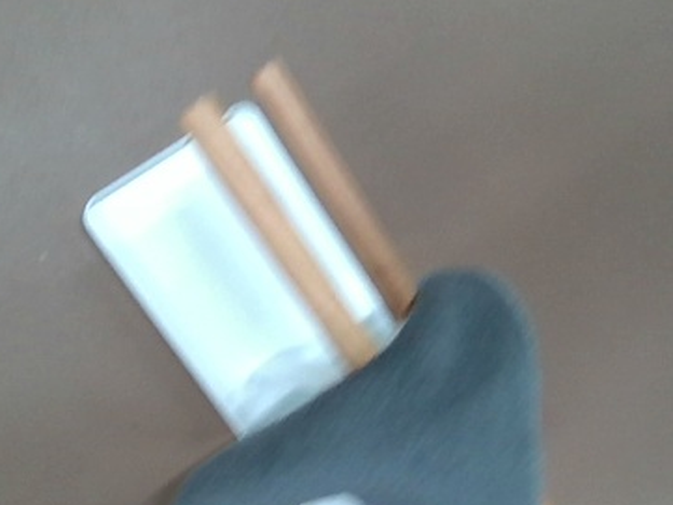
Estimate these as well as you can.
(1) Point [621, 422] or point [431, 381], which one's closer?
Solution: point [431, 381]
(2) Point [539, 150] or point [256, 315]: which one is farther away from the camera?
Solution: point [539, 150]
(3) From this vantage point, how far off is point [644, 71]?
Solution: 51.2 cm
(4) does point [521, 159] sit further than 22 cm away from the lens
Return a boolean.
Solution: true
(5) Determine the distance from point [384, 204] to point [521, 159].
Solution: 10.2 cm
